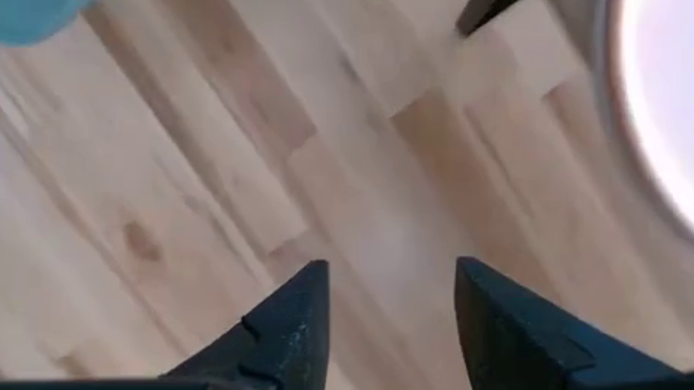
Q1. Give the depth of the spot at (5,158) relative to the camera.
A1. 13.5 inches

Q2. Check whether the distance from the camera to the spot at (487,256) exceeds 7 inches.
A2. yes

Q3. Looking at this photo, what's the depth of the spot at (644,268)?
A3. 13.4 inches

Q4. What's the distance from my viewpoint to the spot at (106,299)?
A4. 14.1 inches

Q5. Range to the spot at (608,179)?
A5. 13.0 inches

